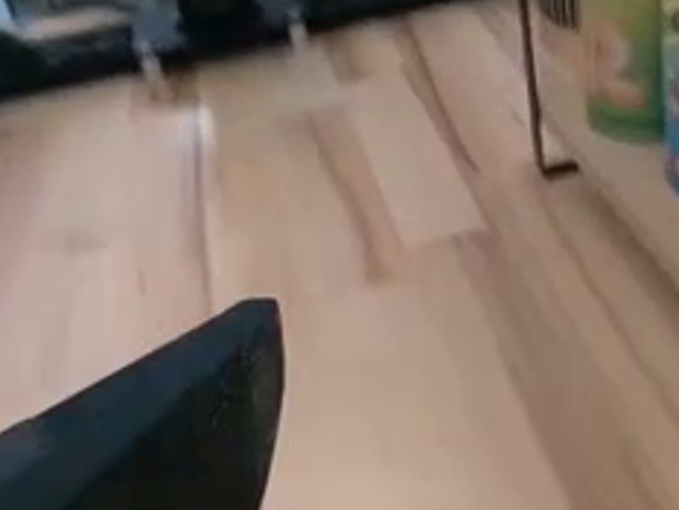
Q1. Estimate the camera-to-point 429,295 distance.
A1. Roughly 427 millimetres

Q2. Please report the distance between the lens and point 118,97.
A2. Roughly 690 millimetres

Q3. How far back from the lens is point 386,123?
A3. Roughly 576 millimetres

